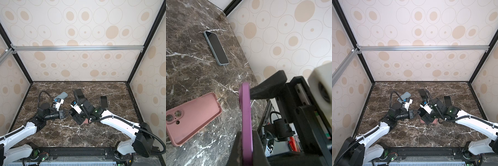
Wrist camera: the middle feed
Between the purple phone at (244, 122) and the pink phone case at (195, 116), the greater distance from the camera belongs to the pink phone case.
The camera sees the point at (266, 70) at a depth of seventy-three centimetres.
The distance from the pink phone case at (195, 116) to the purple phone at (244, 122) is twenty-two centimetres.
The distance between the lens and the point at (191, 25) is thirty-five centimetres.
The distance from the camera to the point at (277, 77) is fifteen centimetres.
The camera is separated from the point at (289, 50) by sixty-four centimetres.
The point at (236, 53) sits fifty-seven centimetres from the camera.
